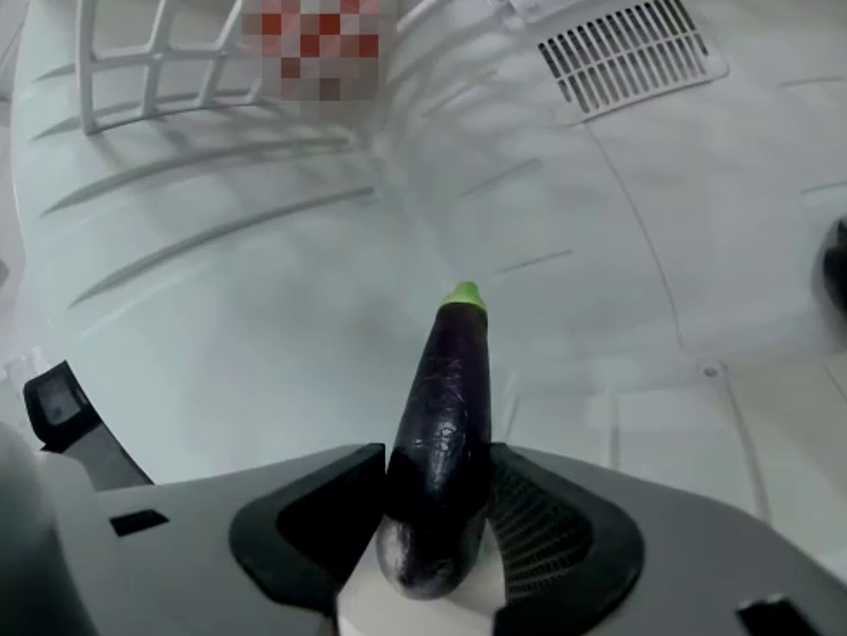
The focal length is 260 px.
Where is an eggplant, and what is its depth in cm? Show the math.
Location: (445, 407)
Edge pixels: (396, 435), (490, 446)
Size in the image = √((490 − 396)² + (446 − 435)²) = 95 px
Actual size ≈ 4.1 cm
Depth = focal length × actual size / size in the image = 260 × 4.1 / 95 = 11.2 cm
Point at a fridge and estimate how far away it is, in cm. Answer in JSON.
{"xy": [315, 270], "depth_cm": 13.1}
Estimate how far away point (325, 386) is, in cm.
12.4
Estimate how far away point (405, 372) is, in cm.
16.8
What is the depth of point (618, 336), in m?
0.150
